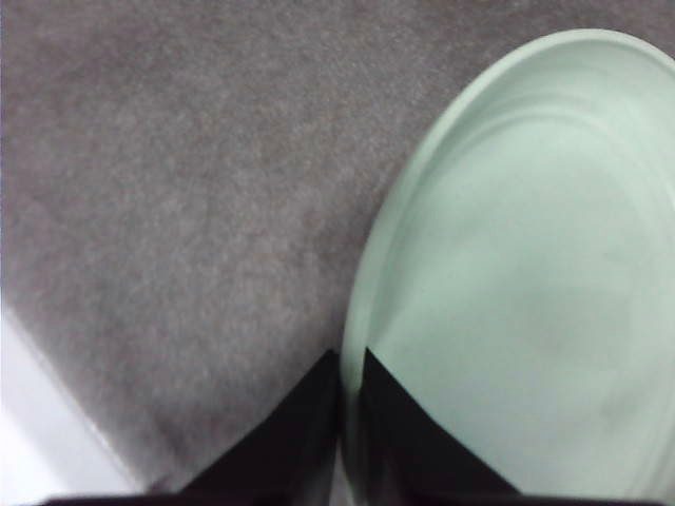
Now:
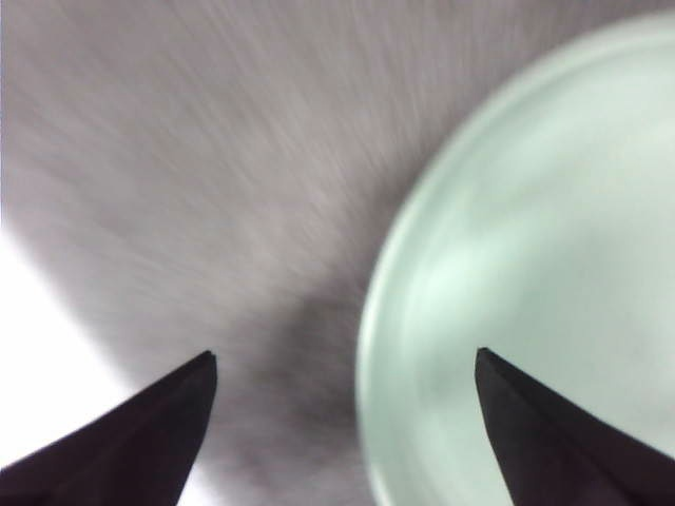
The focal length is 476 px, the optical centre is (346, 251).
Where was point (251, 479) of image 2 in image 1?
[165, 446]
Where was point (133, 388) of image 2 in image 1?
[42, 354]
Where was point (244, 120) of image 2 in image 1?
[163, 92]
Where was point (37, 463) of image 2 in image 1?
on the gripper
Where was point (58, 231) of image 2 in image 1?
out of view
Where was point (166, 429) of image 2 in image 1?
on the gripper
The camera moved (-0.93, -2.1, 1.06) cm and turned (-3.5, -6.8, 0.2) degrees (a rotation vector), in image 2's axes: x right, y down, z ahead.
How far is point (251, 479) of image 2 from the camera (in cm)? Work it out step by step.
In image 1: (165, 446)
Lens distortion: small
Corrected for the turn = (165, 446) rotated by (3.5, 6.8, -0.2) degrees = (231, 407)
Parallax in y = 407 - 479 = -72 px
Pixels from centre = 407 - 251 = 156 px
Depth = (focal length · move down - pixels from centre · move ahead) / parallax = (476 · (-2.1) - 156 · 1.06) / (-72) = (-999.6 - 165.36) / (-72) = -1164.96 / (-72) = 16.2 cm
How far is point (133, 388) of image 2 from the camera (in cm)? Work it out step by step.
In image 1: (42, 354)
Lens distortion: small
Corrected for the turn = (42, 354) rotated by (3.5, 6.8, -0.2) degrees = (119, 319)
Parallax in y = 319 - 388 = -69 px
Pixels from centre = 319 - 251 = 68 px
Depth = (focal length · move down - pixels from centre · move ahead) / parallax = (476 · (-2.1) - 68 · 1.06) / (-69) = (-999.6 - 72.08) / (-69) = -1071.68 / (-69) = 15.5 cm
